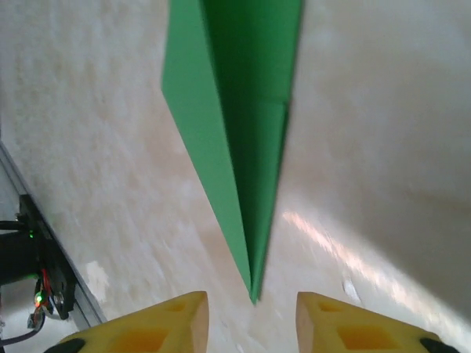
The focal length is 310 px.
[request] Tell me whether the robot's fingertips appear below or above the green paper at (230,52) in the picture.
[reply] below
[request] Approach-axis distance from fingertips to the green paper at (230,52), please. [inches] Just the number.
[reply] 3.7
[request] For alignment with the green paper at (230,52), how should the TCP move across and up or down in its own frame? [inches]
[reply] left by 0.4; up by 2.7
